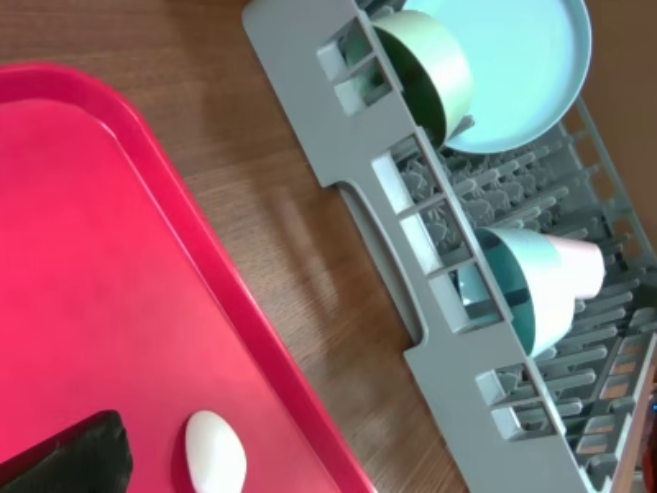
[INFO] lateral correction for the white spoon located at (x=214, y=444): left
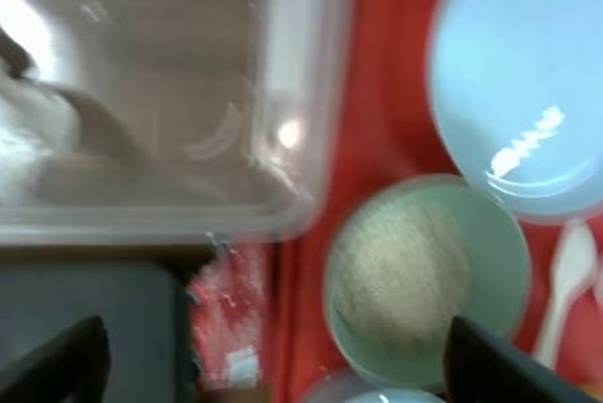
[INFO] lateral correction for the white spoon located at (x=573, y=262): right
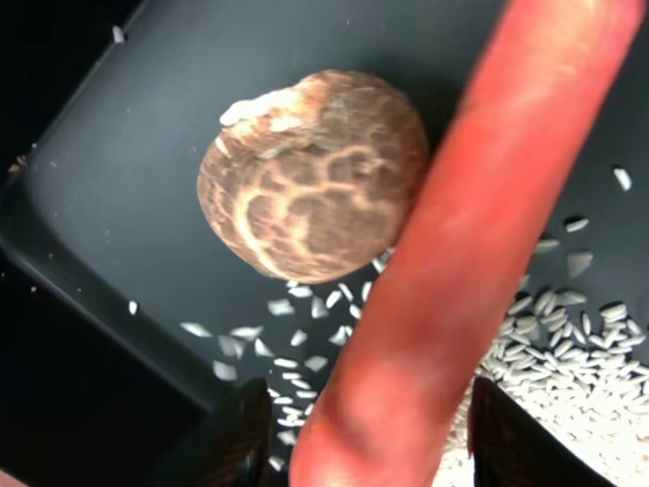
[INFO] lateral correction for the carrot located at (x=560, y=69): right
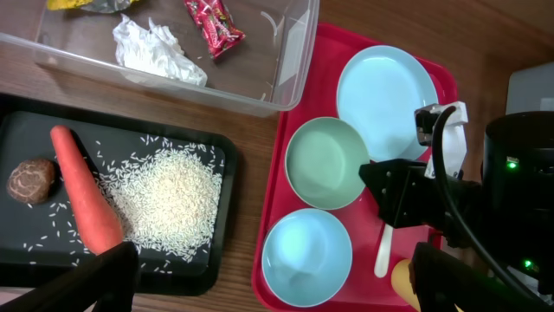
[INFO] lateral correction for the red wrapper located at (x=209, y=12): left
